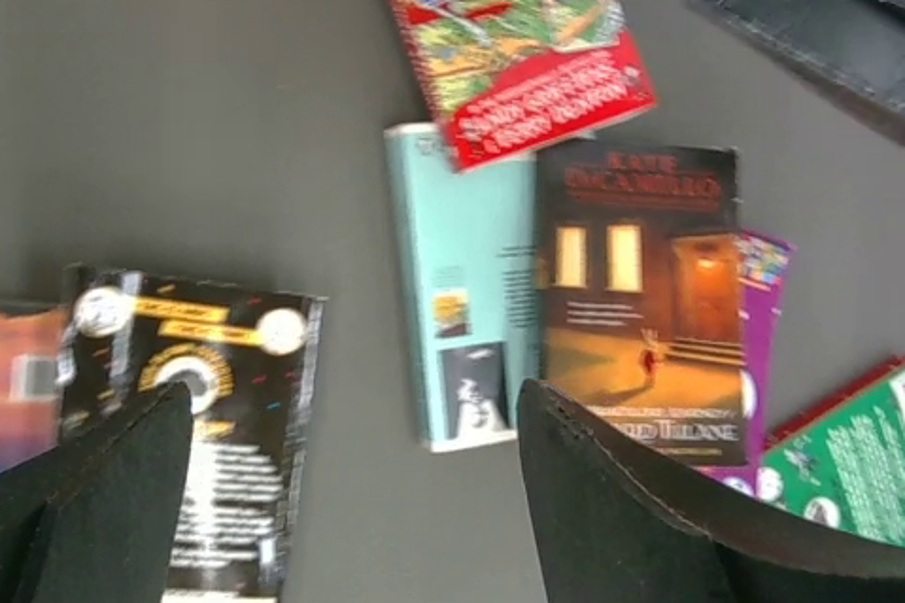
Does the blue book located at (465, 223) lie on the left-hand or right-hand side of the gripper? right
By how much should the gripper move forward to bring its tips level with the blue book located at (465, 223)? ~246 mm
